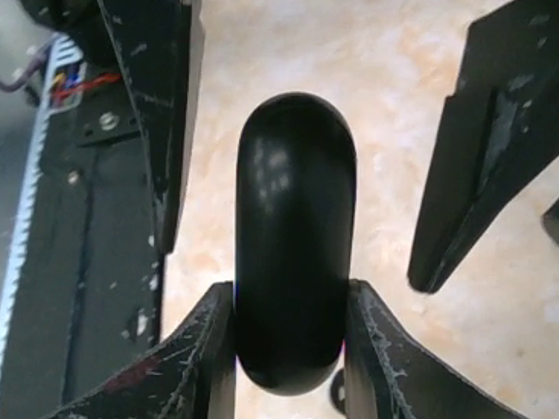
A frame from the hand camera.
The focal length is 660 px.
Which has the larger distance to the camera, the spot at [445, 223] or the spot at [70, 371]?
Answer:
The spot at [70, 371].
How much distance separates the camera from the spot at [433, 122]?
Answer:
44.6 cm.
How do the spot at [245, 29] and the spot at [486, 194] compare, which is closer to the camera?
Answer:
The spot at [486, 194].
